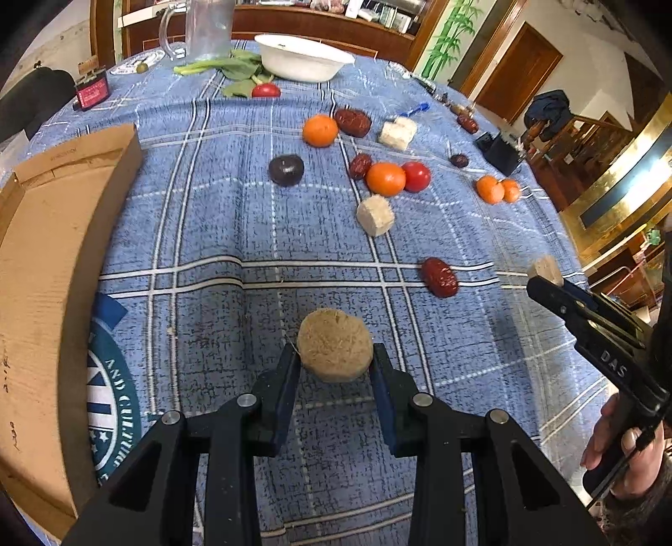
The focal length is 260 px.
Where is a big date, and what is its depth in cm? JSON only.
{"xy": [353, 122], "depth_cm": 23.2}
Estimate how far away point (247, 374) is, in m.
0.12
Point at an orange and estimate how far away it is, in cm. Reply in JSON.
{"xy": [386, 179], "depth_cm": 19.5}
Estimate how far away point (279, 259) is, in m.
0.16
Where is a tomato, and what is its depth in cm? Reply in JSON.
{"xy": [416, 177], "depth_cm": 20.5}
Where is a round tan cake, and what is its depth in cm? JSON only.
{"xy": [334, 344], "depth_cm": 10.3}
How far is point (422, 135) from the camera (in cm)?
29.0
